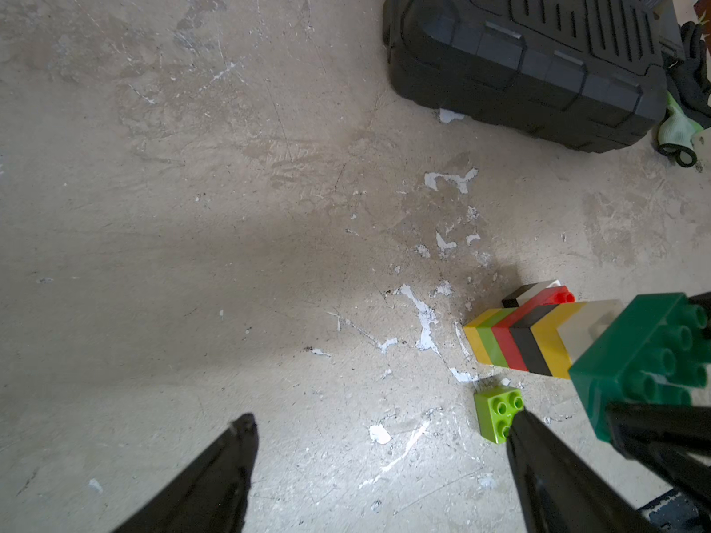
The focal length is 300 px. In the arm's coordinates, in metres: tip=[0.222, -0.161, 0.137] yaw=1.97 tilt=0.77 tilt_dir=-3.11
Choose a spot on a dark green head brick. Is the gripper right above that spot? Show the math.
Dark green head brick: at (636, 360)
Going straight down, the gripper lands at: (331, 380)
Offset right in the picture ≈ 0.088 m
Offset up in the picture ≈ 0.019 m
Picture right, in the arm's axes = (cos(yaw), sin(yaw)) = (cos(1.97), sin(1.97)) = (-0.389, 0.921)
Picture up, in the arm's axes = (-sin(yaw), cos(yaw)) = (-0.921, -0.389)
Move = offset right × picture right + offset up × picture up = 0.088 × (-0.389, 0.921) + 0.019 × (-0.921, -0.389) = (-0.052, 0.074) m
Goal = tip + move = (0.222, -0.161) + (-0.052, 0.074) = (0.170, -0.087) m
Length of the move = √((-0.052)² + 0.074²) = 0.090 m
Lined up (within 0.02 m)? 0.090 ≥ 0.02, so no
